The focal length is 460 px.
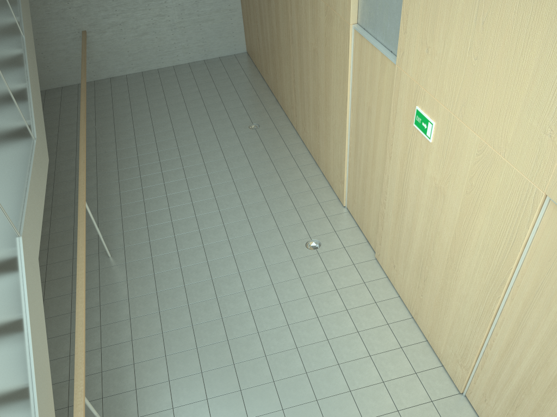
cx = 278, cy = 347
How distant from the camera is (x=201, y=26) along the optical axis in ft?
30.0

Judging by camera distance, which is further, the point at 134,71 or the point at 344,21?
the point at 134,71

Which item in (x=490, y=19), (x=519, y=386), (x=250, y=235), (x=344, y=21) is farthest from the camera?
(x=250, y=235)

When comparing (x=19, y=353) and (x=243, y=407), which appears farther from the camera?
(x=243, y=407)

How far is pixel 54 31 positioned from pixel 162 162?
13.6 feet

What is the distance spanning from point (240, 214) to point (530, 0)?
13.7 ft

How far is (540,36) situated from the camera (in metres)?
2.30

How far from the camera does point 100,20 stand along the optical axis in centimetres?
865

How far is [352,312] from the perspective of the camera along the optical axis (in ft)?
15.9

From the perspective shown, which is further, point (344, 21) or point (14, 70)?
point (344, 21)

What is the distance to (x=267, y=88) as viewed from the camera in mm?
8471

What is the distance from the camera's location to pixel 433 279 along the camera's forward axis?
4.08 meters

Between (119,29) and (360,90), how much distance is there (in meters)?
6.67

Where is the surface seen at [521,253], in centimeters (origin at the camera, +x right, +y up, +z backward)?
(152, 58, -289)

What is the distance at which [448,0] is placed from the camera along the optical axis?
292 centimetres

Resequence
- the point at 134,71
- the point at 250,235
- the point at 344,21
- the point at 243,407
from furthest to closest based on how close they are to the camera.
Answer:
the point at 134,71
the point at 250,235
the point at 344,21
the point at 243,407

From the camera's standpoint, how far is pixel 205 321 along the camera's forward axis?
16.2ft

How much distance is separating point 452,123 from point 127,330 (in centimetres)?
359

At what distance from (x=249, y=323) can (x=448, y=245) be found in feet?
6.95

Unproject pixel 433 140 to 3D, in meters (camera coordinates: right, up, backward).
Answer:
(1.18, 1.57, -3.51)

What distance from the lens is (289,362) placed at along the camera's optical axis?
14.8 ft

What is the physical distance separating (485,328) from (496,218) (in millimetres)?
846

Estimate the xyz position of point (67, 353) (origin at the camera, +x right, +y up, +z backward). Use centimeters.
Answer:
(-219, -7, -481)
